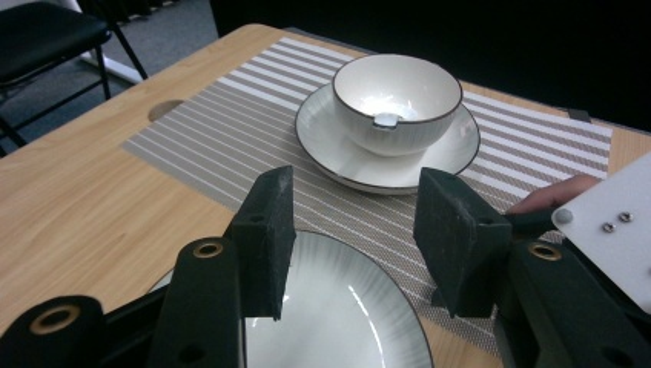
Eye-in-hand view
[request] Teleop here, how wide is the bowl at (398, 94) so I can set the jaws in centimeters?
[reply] That'd be about 10.8cm.
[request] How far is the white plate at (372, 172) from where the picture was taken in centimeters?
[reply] About 31.8cm.
